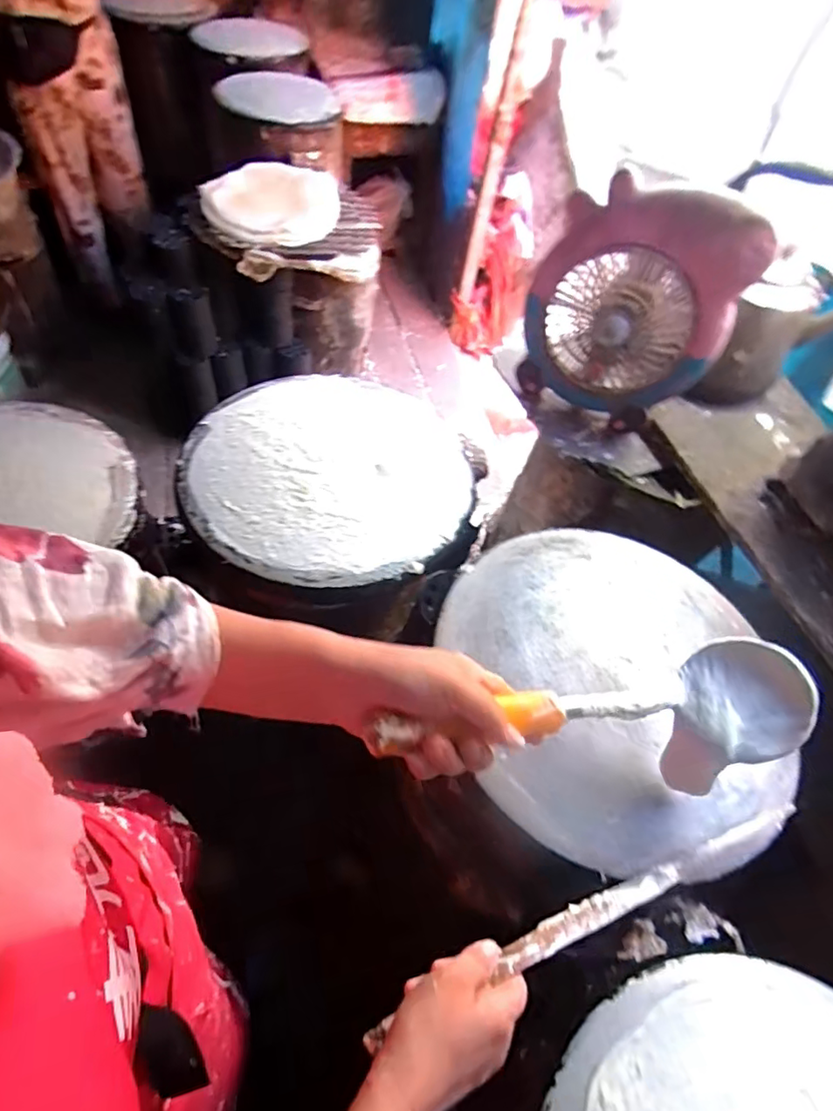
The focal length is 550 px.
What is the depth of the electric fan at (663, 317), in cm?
74.2
